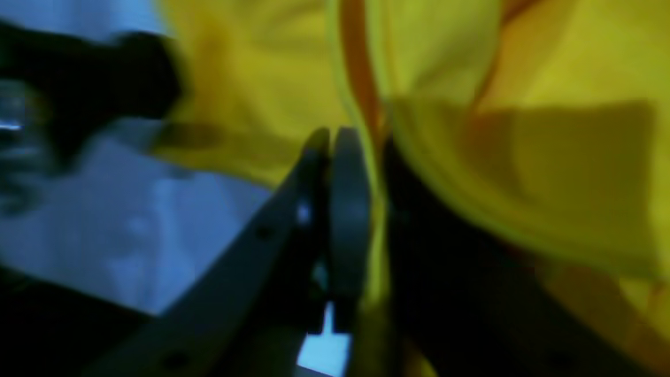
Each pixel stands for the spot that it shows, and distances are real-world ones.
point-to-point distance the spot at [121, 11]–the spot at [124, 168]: 0.094 m
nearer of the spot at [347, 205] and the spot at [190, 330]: the spot at [190, 330]
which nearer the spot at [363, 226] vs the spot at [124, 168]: the spot at [363, 226]
